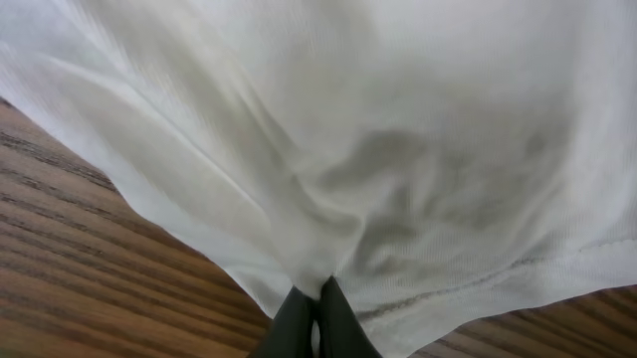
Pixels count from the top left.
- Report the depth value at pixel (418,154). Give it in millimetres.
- Approximately 81 millimetres.
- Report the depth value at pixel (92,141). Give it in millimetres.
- Approximately 71 millimetres.
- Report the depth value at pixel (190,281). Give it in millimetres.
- Approximately 92 millimetres.
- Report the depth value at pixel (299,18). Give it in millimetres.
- Approximately 66 millimetres.
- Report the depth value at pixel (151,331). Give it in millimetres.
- Approximately 100 millimetres.
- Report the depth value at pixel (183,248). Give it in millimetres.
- Approximately 86 millimetres.
